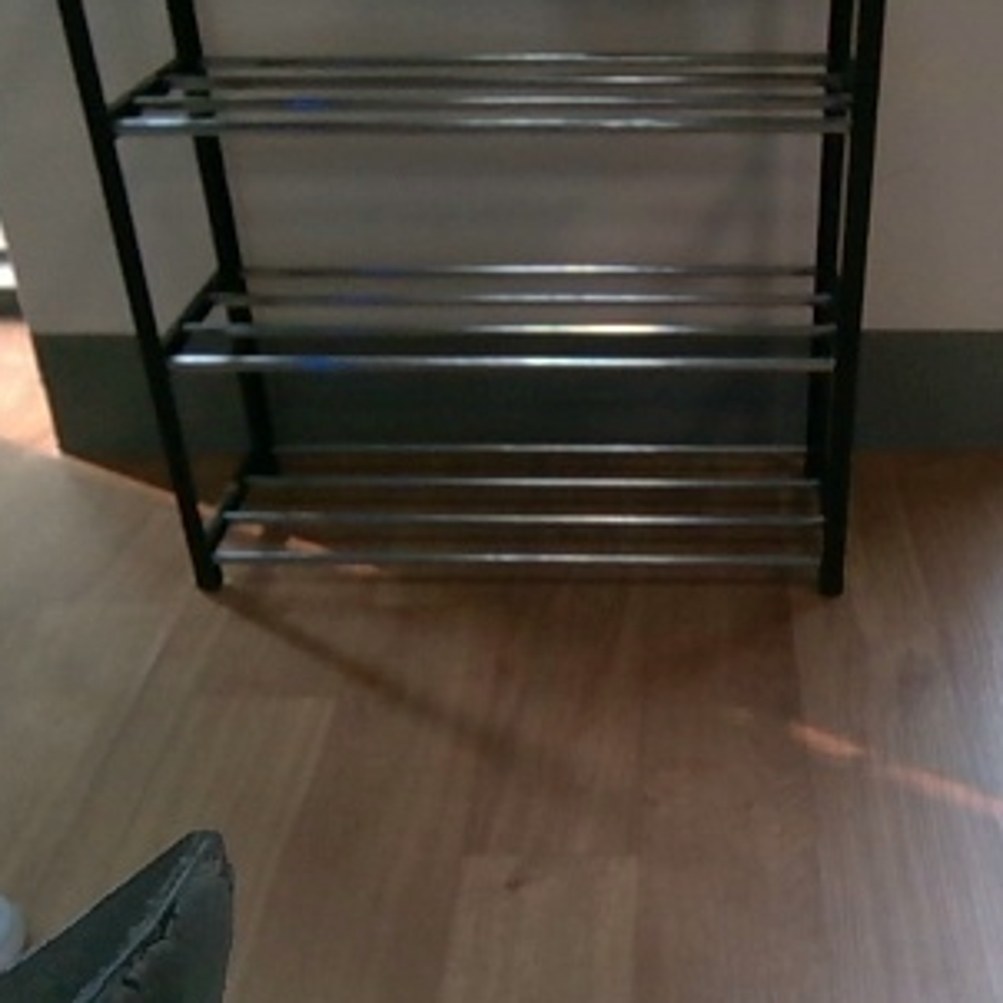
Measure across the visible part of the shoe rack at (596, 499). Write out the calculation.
Physical size ≈ 53.6 cm
Edge pixels: (101, 182), (871, 182)
Size in pixels = 871 − 101 = 770 px
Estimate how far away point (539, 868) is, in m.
0.783
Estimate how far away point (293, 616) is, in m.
1.006
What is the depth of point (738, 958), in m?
0.728
